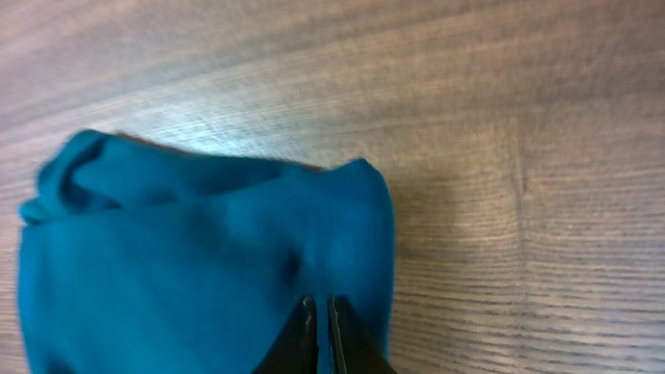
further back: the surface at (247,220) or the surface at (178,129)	surface at (178,129)
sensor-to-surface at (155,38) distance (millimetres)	198
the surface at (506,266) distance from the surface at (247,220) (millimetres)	110
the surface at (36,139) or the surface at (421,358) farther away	surface at (36,139)
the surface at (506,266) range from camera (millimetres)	130
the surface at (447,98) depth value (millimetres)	139
